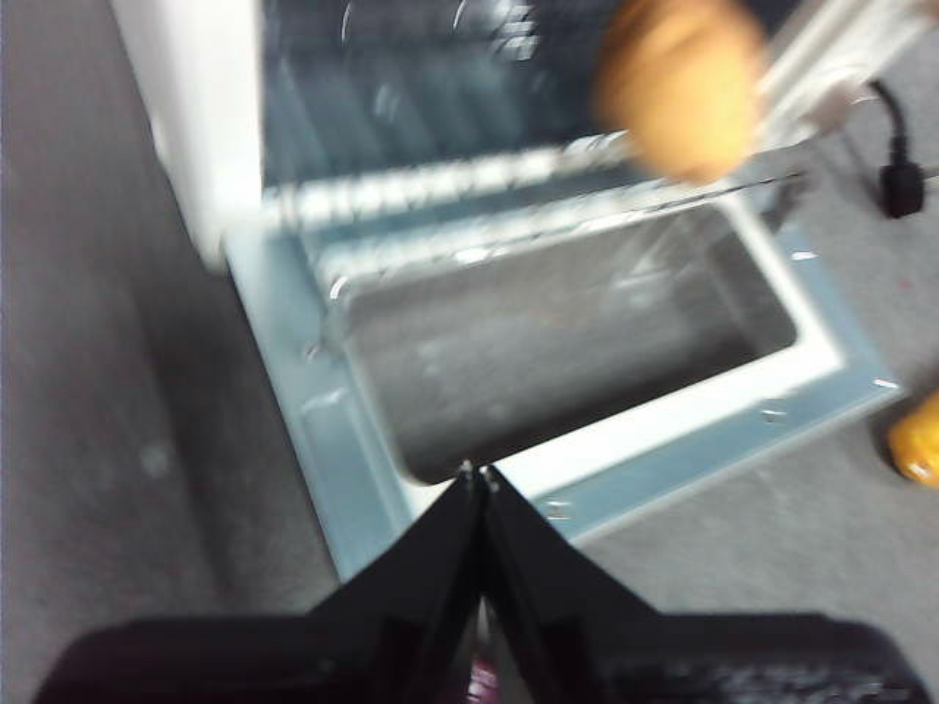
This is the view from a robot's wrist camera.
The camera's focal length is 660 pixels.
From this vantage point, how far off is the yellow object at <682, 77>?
10.6 in.
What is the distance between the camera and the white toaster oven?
12.0 in.
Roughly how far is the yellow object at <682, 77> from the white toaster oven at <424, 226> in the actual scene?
4.9 in.
